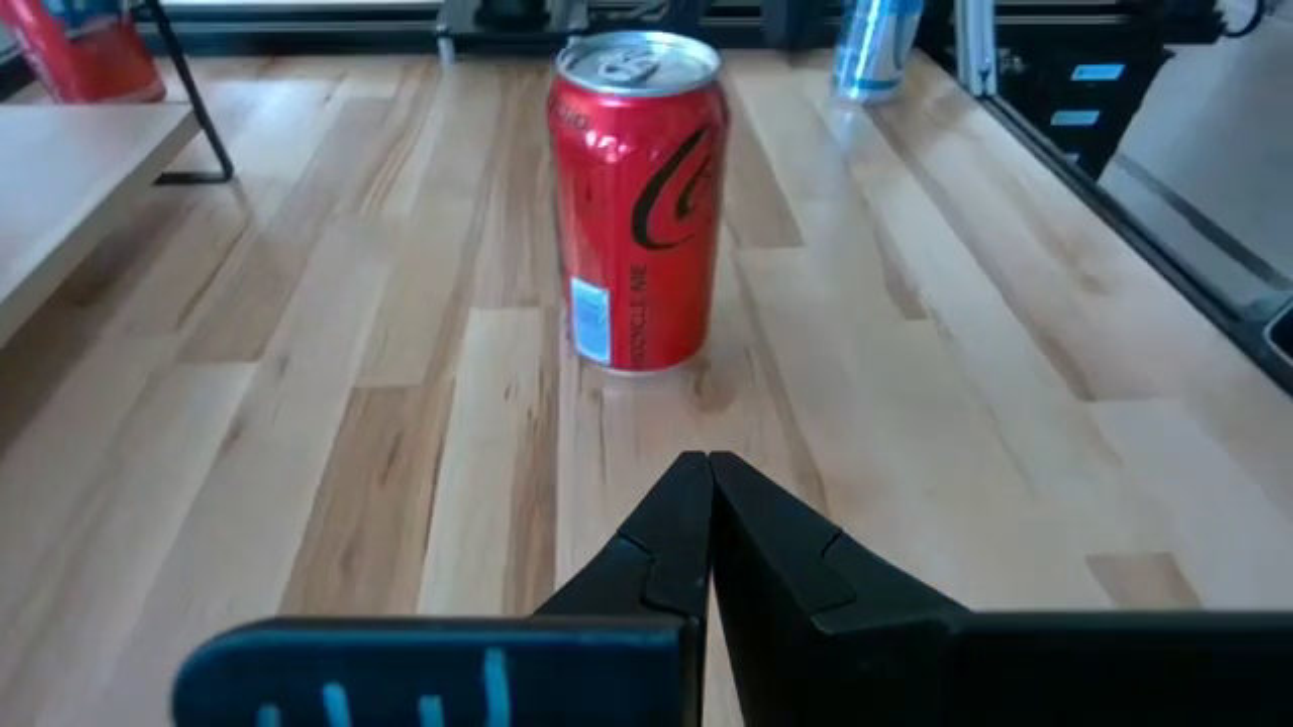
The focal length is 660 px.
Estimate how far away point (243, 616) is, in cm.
20.3
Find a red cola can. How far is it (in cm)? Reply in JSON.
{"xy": [639, 120], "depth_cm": 20.5}
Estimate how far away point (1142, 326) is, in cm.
31.5
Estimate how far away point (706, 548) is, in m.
0.072
